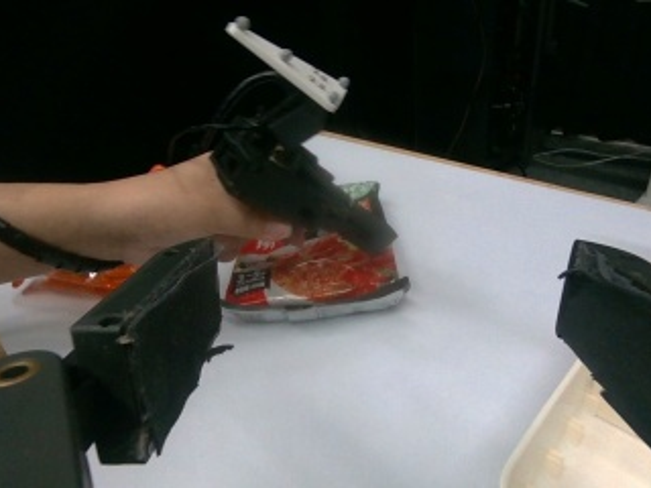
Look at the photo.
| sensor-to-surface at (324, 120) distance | 26.8 centimetres. |
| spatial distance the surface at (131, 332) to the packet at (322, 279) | 28.0 centimetres. |
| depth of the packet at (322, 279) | 34.4 centimetres. |
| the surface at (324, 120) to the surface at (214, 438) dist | 21.0 centimetres. |
